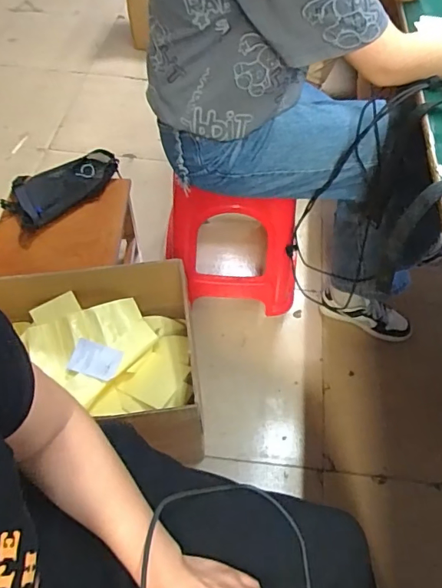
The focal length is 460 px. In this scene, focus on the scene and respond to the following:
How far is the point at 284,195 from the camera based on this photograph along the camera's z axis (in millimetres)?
938

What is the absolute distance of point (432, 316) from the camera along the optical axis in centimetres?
126.2

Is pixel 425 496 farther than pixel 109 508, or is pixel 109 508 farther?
pixel 425 496

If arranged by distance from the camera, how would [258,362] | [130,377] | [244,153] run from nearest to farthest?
1. [244,153]
2. [130,377]
3. [258,362]

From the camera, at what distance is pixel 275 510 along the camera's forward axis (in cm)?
58.6

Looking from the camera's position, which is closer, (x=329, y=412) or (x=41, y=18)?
(x=329, y=412)

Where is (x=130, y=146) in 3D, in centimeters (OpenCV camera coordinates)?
(-34.6, -56.2, 176.1)

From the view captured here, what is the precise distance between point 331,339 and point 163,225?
76.5cm

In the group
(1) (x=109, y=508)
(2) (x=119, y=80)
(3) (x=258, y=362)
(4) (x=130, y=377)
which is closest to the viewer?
(1) (x=109, y=508)

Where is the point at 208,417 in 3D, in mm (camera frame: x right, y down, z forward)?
(-33, 325, 1244)

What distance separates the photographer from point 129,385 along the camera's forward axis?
3.300 ft

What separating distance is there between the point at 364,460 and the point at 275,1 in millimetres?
1018

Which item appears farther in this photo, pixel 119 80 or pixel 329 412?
pixel 119 80

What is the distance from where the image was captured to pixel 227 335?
4.360 feet

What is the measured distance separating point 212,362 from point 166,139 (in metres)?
0.636

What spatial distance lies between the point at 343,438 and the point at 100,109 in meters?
1.555

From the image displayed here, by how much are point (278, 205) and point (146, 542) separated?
74.6cm

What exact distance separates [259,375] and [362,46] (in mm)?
868

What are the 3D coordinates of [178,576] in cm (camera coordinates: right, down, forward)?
(-4.2, 27.8, 47.3)

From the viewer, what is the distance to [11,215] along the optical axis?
115.9 cm

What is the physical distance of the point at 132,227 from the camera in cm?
140.5

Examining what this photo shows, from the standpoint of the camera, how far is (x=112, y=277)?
1014 mm

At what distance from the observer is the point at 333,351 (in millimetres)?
1300
